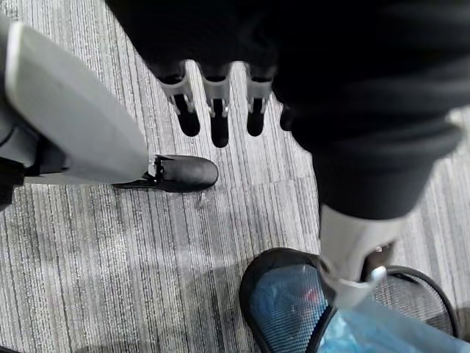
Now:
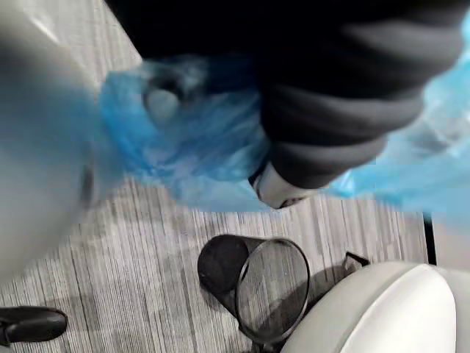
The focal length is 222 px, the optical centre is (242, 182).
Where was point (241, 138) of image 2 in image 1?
moved
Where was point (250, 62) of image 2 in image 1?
moved
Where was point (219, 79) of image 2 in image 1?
moved
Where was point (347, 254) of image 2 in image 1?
out of view
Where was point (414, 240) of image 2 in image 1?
out of view
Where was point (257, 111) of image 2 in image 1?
moved
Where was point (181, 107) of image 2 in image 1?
moved
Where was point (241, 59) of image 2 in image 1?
moved
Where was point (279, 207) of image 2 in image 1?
on the gripper
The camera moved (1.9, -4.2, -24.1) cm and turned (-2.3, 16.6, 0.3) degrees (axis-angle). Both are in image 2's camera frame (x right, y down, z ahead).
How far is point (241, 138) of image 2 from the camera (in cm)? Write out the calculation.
Match in image 1: it moved, so can't triangulate
Depth by eye ≈ 9.0 cm
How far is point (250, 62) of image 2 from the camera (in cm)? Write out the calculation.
Match in image 1: it moved, so can't triangulate
Depth by eye ≈ 7.0 cm
